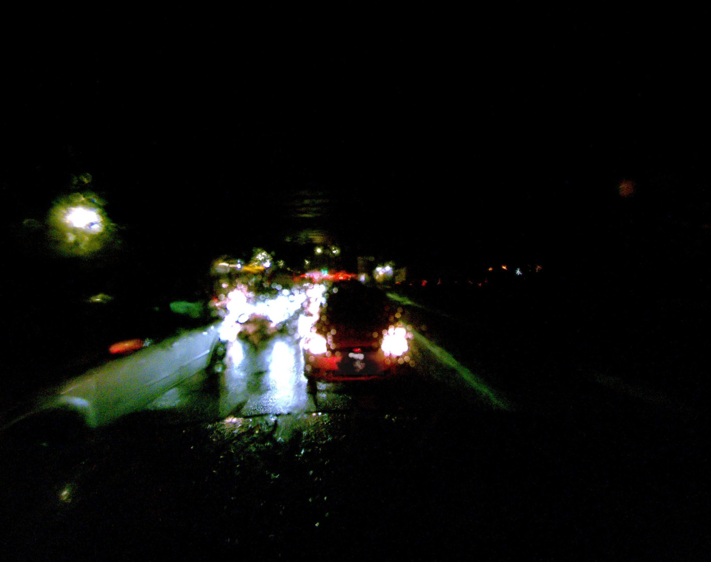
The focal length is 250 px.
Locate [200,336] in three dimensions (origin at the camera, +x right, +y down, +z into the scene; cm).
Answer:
(-244, 82, 388)

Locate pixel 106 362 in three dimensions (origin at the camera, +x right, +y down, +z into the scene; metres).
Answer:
(-2.40, 0.75, 2.39)

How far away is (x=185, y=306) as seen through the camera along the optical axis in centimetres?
402

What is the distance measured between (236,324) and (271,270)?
974 centimetres

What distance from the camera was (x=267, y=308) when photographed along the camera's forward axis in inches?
326

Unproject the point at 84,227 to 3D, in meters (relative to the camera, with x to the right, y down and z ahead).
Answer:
(-12.03, -2.49, 11.01)

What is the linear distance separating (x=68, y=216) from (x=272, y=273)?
31.0ft

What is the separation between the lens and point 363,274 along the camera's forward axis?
49.8m

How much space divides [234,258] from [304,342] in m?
24.6

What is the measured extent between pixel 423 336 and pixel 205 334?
5.07m

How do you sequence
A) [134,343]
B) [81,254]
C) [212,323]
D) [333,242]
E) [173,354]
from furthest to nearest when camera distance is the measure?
[333,242]
[81,254]
[212,323]
[173,354]
[134,343]

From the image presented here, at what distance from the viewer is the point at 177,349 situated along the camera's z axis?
10.9 ft

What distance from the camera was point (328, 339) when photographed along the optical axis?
3.78 meters

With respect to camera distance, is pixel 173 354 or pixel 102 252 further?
pixel 102 252

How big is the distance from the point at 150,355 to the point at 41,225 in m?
12.0

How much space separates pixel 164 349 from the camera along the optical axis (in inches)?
125

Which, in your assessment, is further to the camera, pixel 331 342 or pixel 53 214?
pixel 53 214

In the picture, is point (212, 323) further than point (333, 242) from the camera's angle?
No

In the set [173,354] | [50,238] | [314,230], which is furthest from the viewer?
[314,230]

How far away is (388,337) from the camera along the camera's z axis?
3748mm

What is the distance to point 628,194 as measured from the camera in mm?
2736

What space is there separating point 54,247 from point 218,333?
11309 millimetres

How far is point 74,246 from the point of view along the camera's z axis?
10.6 m
